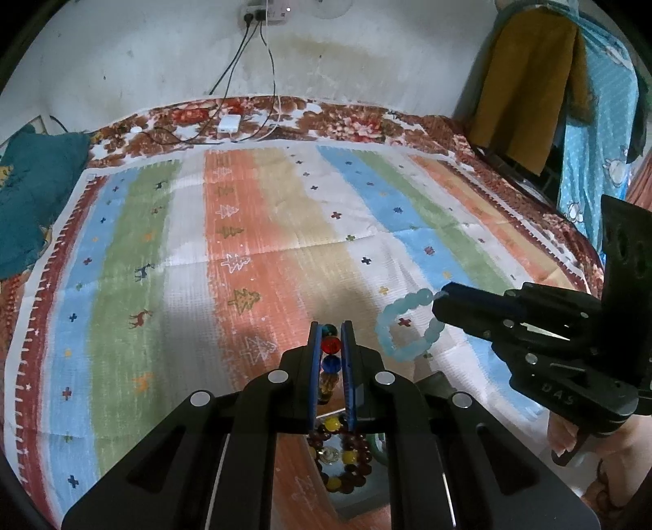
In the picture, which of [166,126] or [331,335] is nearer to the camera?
[331,335]

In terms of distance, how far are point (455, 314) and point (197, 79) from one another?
105.9cm

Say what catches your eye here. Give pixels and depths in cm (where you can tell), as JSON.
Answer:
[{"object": "teal pillow", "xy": [32, 196]}, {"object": "white charger", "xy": [230, 122], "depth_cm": 69.3}, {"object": "floral bedspread", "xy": [350, 122], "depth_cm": 84.6}, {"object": "striped cloth", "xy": [285, 245], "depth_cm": 38.4}]

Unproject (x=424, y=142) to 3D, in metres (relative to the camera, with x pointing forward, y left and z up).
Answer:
(0.933, -0.407, 0.548)

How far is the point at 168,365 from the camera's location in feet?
0.718

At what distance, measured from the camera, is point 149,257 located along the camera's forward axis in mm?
311

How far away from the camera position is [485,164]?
3.152ft

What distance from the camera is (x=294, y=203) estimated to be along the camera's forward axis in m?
0.467

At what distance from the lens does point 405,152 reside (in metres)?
0.823

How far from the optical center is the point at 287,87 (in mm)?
807

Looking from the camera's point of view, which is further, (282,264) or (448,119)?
(448,119)

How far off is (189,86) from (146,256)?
30.89 inches

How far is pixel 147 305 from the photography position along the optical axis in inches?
10.23

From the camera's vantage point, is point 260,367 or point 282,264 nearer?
point 260,367

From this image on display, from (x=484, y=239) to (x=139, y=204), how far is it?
2.543 feet

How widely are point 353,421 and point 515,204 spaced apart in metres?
1.057

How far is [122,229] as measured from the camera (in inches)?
13.18

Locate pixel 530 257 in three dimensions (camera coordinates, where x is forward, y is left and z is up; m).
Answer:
(0.531, -0.556, 0.032)
